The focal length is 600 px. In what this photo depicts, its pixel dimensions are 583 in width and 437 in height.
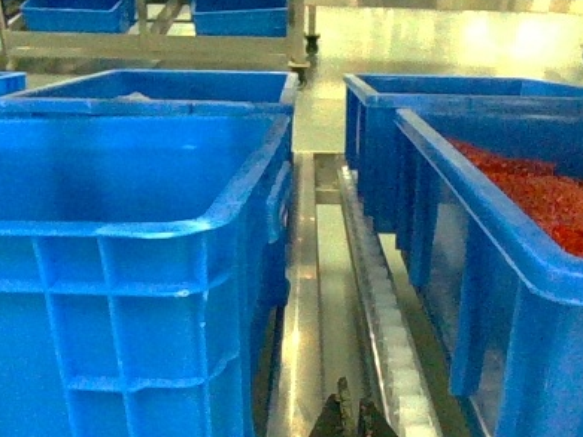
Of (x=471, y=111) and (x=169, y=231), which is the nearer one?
(x=169, y=231)

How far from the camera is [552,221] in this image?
21.15 inches

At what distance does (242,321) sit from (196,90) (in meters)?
0.862

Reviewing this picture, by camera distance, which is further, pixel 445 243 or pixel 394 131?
pixel 394 131

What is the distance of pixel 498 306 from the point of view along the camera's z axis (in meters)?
0.341

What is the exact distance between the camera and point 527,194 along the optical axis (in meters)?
0.583

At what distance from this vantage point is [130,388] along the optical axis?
0.264 metres

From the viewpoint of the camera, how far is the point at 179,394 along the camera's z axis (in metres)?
0.271

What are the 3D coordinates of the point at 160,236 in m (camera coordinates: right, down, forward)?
(-0.052, 0.007, 0.235)

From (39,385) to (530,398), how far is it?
237 millimetres

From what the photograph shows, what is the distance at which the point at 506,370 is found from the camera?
0.299m

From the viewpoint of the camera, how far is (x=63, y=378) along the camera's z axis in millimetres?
263

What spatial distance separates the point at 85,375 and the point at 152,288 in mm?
60

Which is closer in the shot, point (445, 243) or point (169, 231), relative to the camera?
point (169, 231)

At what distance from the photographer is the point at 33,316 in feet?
0.851

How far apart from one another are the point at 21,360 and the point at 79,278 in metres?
0.055

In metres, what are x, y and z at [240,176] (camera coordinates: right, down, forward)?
(-0.028, -0.022, 0.328)

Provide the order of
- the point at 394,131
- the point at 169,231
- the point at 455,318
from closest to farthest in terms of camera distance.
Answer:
the point at 169,231 < the point at 455,318 < the point at 394,131

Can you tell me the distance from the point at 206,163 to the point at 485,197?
297 millimetres

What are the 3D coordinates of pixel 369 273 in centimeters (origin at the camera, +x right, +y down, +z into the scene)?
(8.4, 6.1, 65.2)

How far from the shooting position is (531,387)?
0.288 meters

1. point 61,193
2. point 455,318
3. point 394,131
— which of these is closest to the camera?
point 455,318
